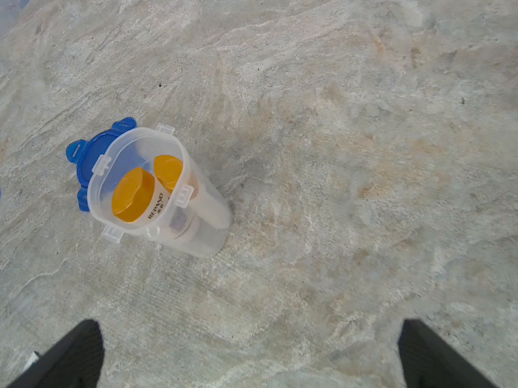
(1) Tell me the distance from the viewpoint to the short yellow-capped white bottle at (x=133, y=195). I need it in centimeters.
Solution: 25.6 centimeters
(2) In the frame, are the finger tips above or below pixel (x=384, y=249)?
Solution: below
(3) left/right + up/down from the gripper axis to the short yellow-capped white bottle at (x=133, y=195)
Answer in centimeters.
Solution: 10.3 centimeters to the left, 5.2 centimeters down
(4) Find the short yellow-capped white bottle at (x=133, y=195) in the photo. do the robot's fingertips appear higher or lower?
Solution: lower
